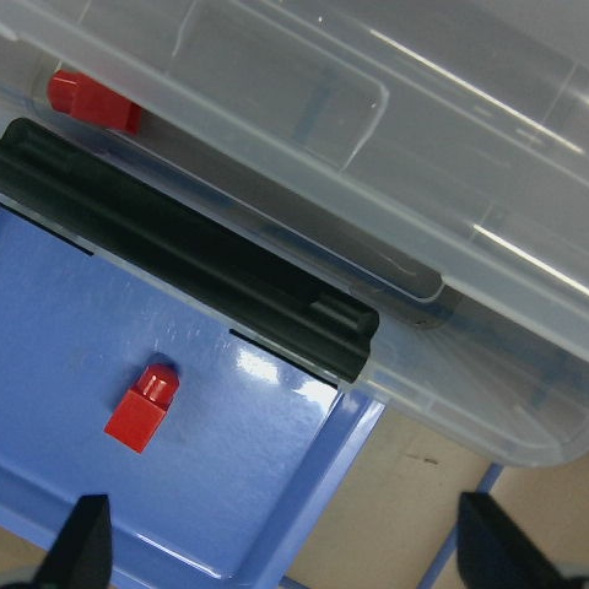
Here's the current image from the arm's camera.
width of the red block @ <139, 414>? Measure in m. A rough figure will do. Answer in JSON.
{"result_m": 0.03}
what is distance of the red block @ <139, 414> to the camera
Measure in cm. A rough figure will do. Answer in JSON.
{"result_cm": 40}
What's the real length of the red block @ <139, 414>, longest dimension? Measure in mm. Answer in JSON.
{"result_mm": 61}
